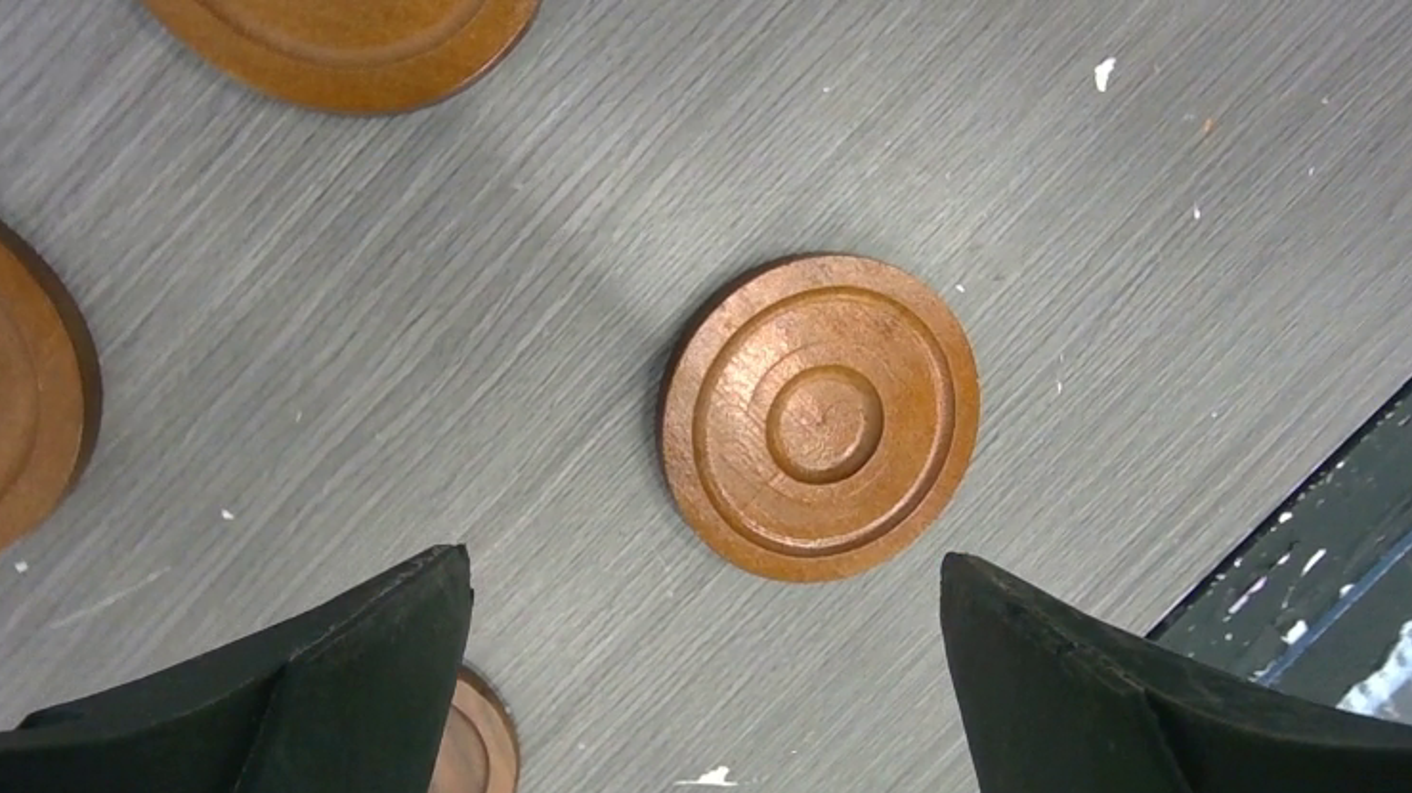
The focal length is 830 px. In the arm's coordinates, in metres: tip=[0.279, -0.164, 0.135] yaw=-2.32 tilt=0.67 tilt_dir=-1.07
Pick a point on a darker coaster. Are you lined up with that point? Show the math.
Darker coaster: pixel (342, 56)
Spot straight below the gripper: (616, 430)
Gap right in the image ~ -0.069 m
Gap up in the image ~ 0.104 m
Image right, in the arm's axes = (cos(yaw), sin(yaw)) = (cos(-2.32), sin(-2.32)) = (-0.681, -0.732)
Image up, in the arm's axes = (-sin(yaw), cos(yaw)) = (0.732, -0.681)
Move = gap right * image right + gap up * image up = -0.069 * (-0.681, -0.732) + 0.104 * (0.732, -0.681) = (0.123, -0.020) m
Target = tip + move = (0.279, -0.164) + (0.123, -0.020) = (0.402, -0.184) m
Distance to move = sqrt(0.123**2 + (-0.020)**2) = 0.125 m
Lined up (within 0.02 m)? 0.125 >= 0.02, so no
